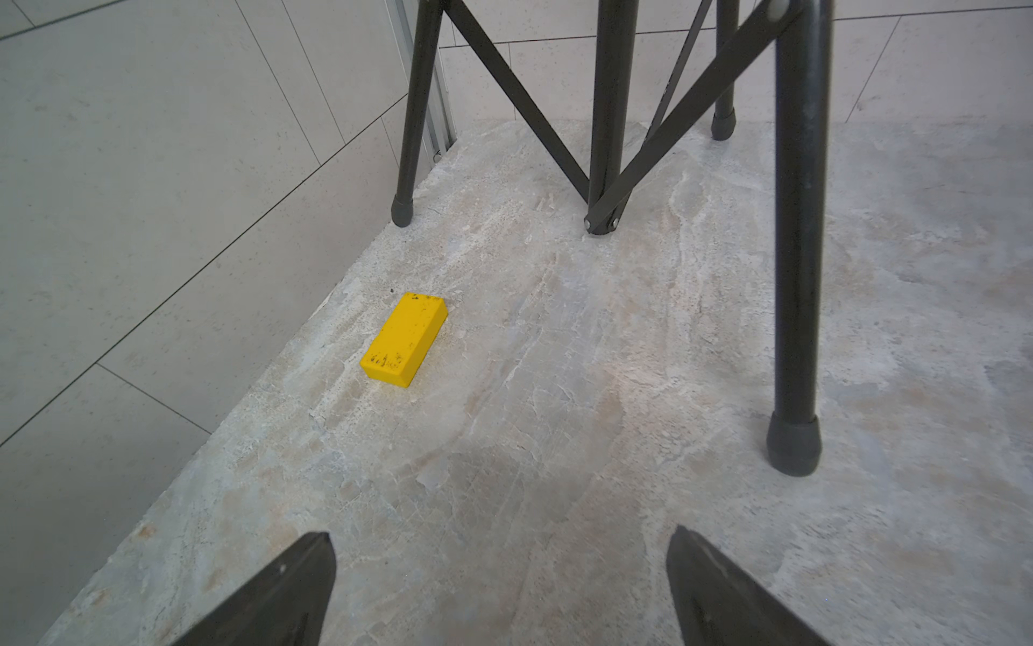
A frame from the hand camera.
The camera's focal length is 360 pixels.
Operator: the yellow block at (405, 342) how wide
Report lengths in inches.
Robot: It's about 1.3 in across.
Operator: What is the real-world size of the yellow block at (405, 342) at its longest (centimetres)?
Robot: I'd guess 6.2 cm.
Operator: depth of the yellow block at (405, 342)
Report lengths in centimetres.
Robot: Close to 22.5 cm.
